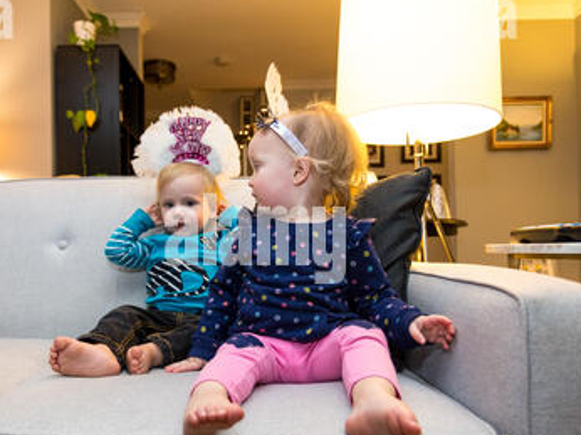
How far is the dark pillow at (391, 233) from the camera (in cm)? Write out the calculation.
Opposite edges: (425, 166), (401, 298)
Real size: about 29.3 cm
Size in pixels = sqrt((425 - 401)^2 + (298 - 166)^2) = 134 px
Focal length: about 460 px
Depth = focal length * real size / size in pixels = 460 * 29.3 / 134 = 100.6 cm
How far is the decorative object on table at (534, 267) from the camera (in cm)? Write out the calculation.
Opposite edges: (518, 266), (555, 268)
Real size: about 18.0 cm
Size in pixels = sqrt((555 - 518)^2 + (268 - 266)^2) = 37 px
Depth = focal length * real size / size in pixels = 460 * 18.0 / 37 = 223.8 cm
